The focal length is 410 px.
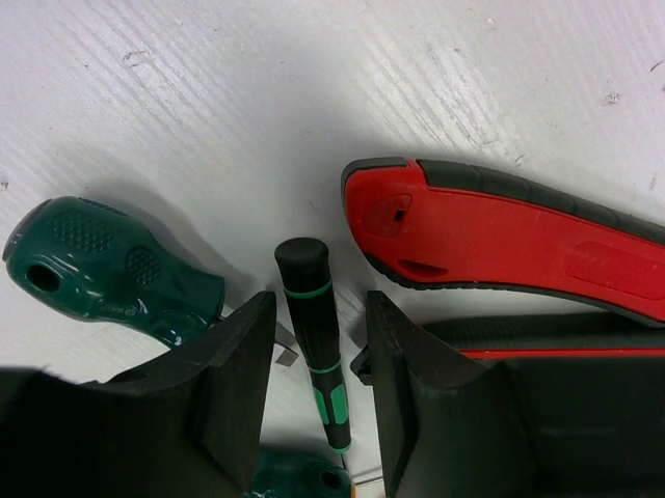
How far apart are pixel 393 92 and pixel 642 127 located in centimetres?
8.1

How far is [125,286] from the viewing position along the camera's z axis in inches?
4.45

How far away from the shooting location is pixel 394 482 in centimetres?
8.5

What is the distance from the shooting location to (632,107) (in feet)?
0.408

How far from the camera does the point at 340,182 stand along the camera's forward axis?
0.426ft

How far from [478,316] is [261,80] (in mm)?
112

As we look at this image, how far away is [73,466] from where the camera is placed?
40 mm

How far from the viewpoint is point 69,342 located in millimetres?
151

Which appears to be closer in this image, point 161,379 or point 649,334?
point 161,379

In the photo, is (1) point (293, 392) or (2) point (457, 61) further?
(1) point (293, 392)

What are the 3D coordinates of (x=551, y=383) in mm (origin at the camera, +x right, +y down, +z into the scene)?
(18, 11, 33)

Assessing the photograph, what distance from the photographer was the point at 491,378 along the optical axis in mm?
38

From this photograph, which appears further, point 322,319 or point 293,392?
point 293,392

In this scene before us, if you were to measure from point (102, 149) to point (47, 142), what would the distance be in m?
0.016

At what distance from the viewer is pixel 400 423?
2.71 inches

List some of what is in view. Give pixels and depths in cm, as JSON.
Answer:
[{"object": "red-handled cutters", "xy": [499, 244], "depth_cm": 12.1}, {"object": "stubby green screwdriver handle", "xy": [105, 266], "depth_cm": 11.0}, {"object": "slim black-green screwdriver", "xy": [311, 301], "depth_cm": 13.3}, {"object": "white worktop", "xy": [313, 83], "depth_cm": 11.7}]

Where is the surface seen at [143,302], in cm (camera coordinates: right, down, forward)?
(-5.5, 1.4, 11.6)

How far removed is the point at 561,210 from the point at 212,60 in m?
0.110
